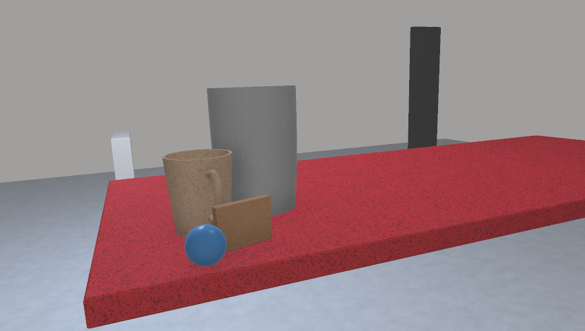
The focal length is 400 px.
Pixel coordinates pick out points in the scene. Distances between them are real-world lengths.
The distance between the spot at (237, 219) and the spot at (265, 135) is 13.8 cm.
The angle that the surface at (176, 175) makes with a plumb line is 4 deg.
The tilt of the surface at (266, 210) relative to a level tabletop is 90 deg.
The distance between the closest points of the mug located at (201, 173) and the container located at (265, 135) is 0.8 cm.
